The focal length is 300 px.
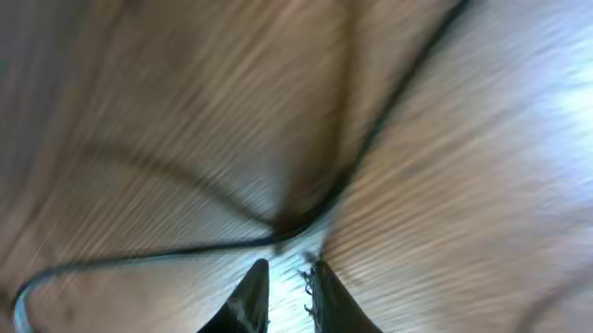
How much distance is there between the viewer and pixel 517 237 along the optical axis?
2.96 inches

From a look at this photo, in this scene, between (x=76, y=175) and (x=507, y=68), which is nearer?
(x=507, y=68)

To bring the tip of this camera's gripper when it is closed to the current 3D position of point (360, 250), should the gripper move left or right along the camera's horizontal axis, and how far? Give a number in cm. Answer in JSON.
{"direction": "right", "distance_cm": 2.0}

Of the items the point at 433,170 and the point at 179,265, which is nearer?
the point at 433,170

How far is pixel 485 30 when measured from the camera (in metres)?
0.056

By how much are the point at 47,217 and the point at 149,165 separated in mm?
72

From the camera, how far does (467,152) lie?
0.068 m

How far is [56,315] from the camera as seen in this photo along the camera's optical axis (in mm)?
181

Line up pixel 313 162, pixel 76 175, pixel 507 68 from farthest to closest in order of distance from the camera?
1. pixel 76 175
2. pixel 313 162
3. pixel 507 68

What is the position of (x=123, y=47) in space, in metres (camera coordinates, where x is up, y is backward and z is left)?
(0.031, -0.079, 0.045)

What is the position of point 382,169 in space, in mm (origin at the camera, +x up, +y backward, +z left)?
(-1, -76, -22)

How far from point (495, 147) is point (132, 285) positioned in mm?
152

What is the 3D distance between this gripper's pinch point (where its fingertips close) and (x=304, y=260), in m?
0.007

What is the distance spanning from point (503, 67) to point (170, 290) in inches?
5.55

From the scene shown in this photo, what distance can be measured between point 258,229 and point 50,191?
0.292ft

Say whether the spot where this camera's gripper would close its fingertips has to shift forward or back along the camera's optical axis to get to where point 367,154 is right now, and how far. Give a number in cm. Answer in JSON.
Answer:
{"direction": "back", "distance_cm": 2.0}

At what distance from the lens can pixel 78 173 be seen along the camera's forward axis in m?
0.109

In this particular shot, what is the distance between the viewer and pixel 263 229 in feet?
0.319

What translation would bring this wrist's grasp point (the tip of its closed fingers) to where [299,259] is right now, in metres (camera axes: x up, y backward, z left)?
(0.004, -0.005, -0.002)

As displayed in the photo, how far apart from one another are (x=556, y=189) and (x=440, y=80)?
0.037 m

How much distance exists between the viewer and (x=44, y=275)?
15.8cm

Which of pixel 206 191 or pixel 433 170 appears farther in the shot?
pixel 206 191

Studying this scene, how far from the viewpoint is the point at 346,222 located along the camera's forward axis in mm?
87

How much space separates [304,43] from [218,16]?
0.021 metres

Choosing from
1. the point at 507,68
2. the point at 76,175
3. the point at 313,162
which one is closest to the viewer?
the point at 507,68

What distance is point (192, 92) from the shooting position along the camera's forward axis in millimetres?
80

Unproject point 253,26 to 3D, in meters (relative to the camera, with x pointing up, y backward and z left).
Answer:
(0.031, -0.067, 0.009)
